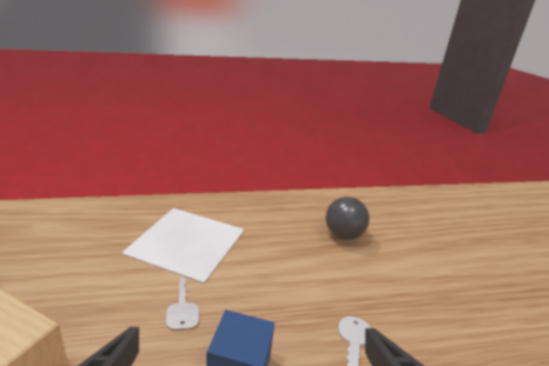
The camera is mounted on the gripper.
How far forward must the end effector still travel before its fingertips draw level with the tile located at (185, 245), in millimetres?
210
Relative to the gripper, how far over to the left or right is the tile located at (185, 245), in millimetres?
left 66
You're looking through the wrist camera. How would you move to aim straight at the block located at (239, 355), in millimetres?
left 8, then down 43
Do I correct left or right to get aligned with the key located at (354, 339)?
right
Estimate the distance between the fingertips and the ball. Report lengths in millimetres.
235
